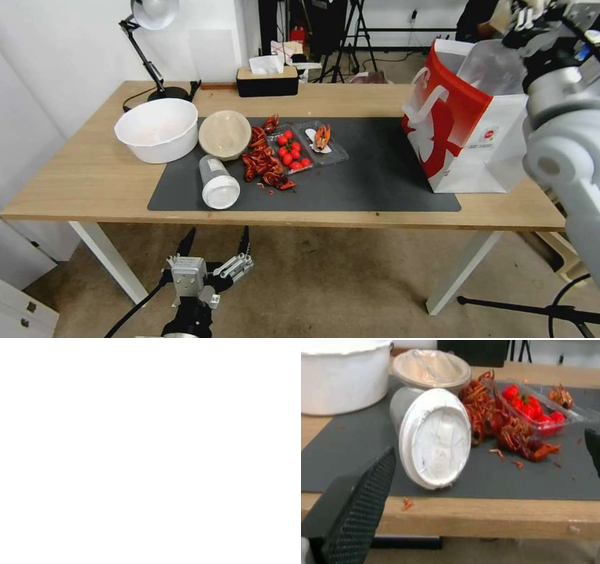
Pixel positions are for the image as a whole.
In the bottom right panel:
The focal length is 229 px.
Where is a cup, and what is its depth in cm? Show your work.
Position in the image: (430, 439)
Edges: (398, 438), (470, 438)
Size in the image = 470 - 398 = 72 px
Actual size ≈ 8.1 cm
Distance = focal length × actual size / size in the image = 229 × 8.1 / 72 = 25.8 cm
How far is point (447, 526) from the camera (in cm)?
24.3
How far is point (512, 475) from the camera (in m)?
0.305
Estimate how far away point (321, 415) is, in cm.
40.0
